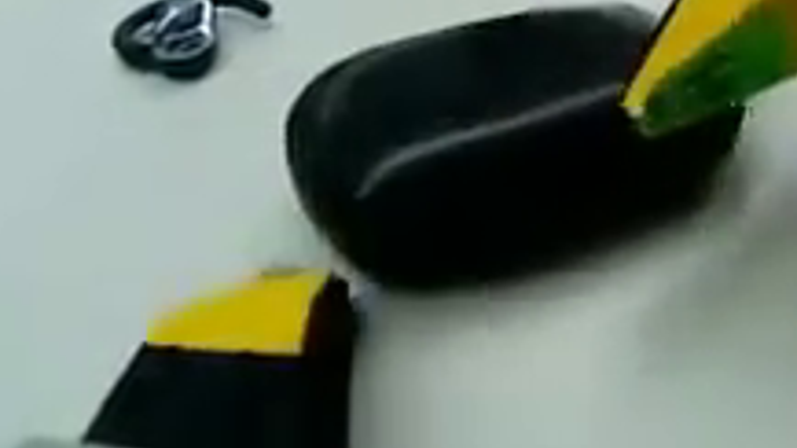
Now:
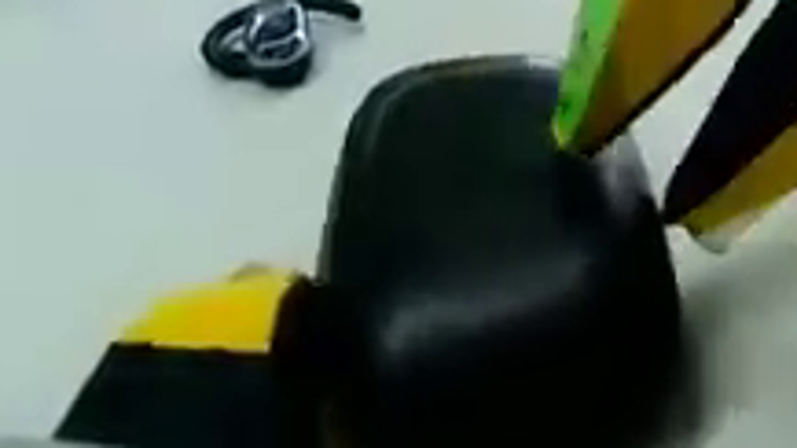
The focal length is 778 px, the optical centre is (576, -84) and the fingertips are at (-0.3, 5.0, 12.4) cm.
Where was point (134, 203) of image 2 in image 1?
[33, 179]
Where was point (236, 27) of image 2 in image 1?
[148, 20]
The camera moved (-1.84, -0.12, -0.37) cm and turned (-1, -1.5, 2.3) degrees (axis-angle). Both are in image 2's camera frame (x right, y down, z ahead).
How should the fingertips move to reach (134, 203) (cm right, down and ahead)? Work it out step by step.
Same point in image 1: (33, 179)
Lens distortion: too large to triangulate
Estimated depth ≈ 14.5 cm
Right of the camera ≈ -9.9 cm
Down from the camera ≈ 6.4 cm
From the fingertips = (right, down, depth) − fingertips = (-9.9, 6.4, 14.5) − (-0.3, 5.0, 12.4) = (-9.6, 1.4, 2.1) cm
Is that point where the fingertips would close? no
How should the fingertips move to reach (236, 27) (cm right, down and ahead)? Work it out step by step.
Same point in image 1: (148, 20)
Lens distortion: too large to triangulate
Estimated depth ≈ 21.1 cm
Right of the camera ≈ -10.0 cm
Down from the camera ≈ 3.2 cm
From the fingertips = (right, down, depth) − fingertips = (-10.0, 3.2, 21.1) − (-0.3, 5.0, 12.4) = (-9.7, -1.8, 8.7) cm
Is that point where the fingertips would close? no
